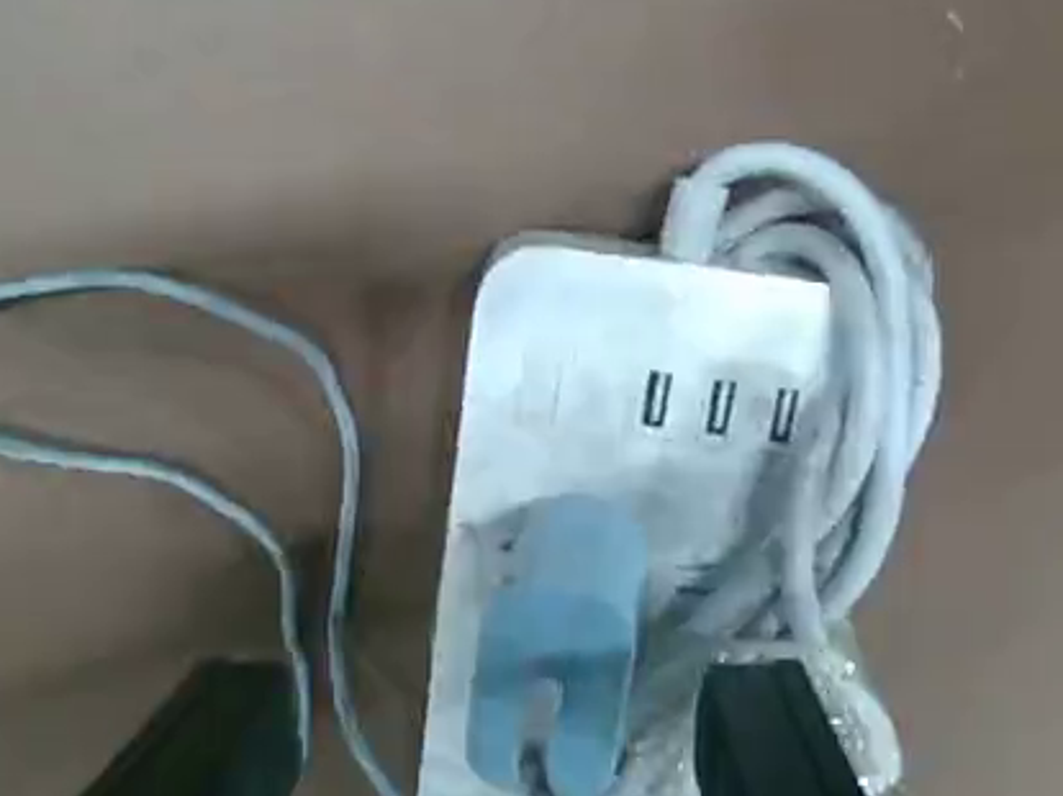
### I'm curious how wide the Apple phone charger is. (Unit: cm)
2.8 centimetres

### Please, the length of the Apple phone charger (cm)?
5.7 centimetres

